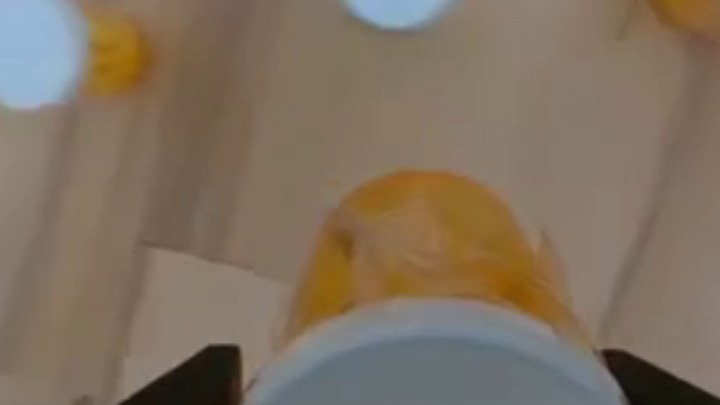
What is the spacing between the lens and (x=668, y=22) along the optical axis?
240 mm

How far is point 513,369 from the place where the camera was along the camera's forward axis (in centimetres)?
7.8

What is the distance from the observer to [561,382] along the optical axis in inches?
3.09

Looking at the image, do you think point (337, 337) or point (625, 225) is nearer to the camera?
point (337, 337)

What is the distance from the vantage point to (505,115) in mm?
247

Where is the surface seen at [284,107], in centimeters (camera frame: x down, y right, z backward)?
(-2.7, -2.2, -24.6)

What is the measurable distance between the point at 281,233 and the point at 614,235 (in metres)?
0.10

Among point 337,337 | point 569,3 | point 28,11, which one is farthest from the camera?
point 569,3

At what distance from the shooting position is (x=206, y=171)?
24.9 cm

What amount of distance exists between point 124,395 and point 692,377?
0.17 meters

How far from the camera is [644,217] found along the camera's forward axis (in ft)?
0.82

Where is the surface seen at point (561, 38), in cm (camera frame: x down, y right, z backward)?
(-4.5, 5.6, -24.4)

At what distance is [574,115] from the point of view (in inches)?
9.72

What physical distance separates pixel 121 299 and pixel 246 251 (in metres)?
0.04

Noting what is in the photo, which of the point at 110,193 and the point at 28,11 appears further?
the point at 110,193

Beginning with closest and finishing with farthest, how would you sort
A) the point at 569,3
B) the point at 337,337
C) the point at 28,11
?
the point at 337,337 < the point at 28,11 < the point at 569,3

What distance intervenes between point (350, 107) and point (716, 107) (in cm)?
10.3

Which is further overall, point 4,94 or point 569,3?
point 569,3

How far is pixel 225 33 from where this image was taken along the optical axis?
243 millimetres

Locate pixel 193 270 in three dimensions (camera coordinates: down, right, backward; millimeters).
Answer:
(20, -49, -254)

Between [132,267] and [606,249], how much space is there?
5.49 inches

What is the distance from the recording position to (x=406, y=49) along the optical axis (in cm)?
24.4
